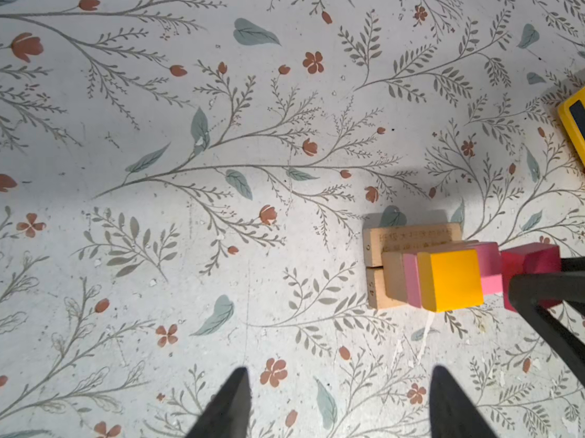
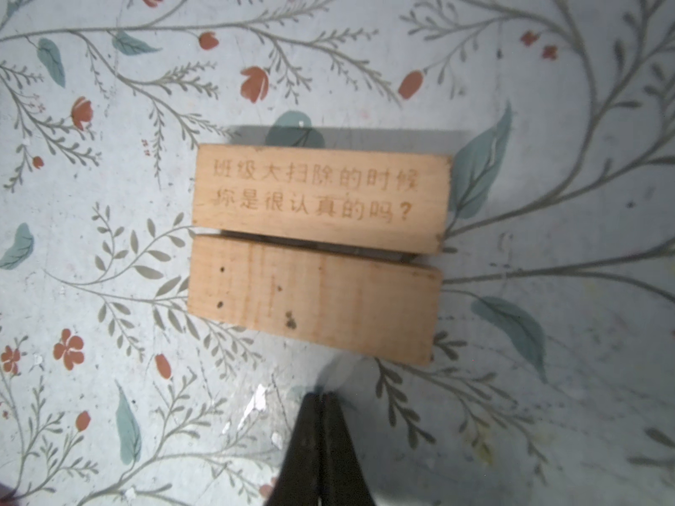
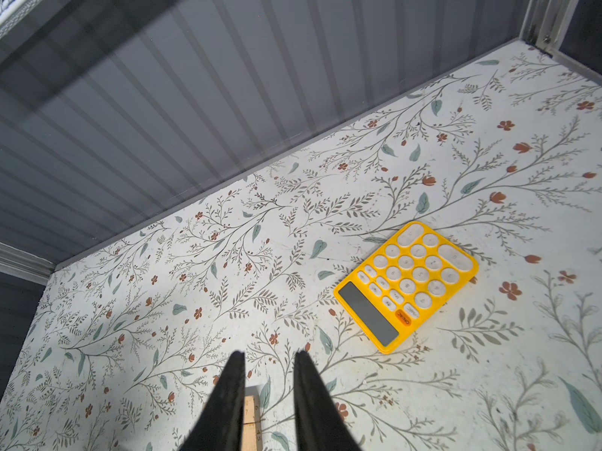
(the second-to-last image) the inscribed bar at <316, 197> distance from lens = 80 millimetres
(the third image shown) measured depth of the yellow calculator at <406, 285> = 303 millimetres
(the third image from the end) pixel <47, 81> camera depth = 221 millimetres
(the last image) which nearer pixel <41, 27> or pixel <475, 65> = pixel <41, 27>
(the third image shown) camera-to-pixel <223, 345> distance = 357 millimetres
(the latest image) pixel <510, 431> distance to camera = 239 millimetres
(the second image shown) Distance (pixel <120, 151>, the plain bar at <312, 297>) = 97 millimetres
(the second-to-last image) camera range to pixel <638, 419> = 82 millimetres
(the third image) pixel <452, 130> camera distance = 393 millimetres
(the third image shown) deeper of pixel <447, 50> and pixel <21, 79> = pixel <447, 50>
